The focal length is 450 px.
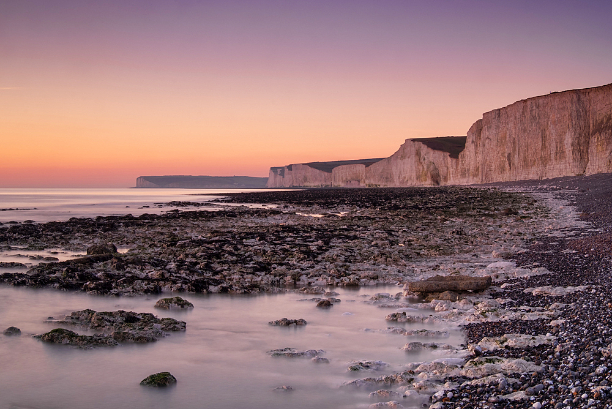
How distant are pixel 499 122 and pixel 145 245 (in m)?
64.2

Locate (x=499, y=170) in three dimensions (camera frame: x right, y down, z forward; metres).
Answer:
(28.98, -5.10, 67.25)

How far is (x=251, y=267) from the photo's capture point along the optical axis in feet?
34.3

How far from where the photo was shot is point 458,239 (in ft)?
46.4

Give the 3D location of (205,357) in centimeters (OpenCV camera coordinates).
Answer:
(-120, 184, 538)

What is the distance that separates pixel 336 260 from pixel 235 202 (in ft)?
116

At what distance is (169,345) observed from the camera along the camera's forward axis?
228 inches

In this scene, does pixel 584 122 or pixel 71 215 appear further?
pixel 584 122

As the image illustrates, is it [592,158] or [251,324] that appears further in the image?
[592,158]

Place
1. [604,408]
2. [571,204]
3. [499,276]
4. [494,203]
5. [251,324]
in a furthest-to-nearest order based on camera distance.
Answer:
[494,203]
[571,204]
[499,276]
[251,324]
[604,408]

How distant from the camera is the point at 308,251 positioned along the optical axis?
484 inches

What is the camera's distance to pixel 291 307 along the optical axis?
7.60 metres

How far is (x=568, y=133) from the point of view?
53.3m

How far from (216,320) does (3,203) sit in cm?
4969

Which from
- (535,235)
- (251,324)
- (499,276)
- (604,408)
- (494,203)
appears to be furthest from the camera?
(494,203)

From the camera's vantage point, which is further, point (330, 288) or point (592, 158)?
point (592, 158)

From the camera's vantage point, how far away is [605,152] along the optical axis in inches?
1802

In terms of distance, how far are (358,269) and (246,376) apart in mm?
5766

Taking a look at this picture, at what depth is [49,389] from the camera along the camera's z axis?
454 cm

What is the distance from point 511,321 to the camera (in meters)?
5.93

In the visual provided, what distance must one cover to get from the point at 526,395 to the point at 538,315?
2.49 meters

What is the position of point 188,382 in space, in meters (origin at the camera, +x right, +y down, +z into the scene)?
(-1.22, 1.86, 4.68)

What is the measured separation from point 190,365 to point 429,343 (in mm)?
2876
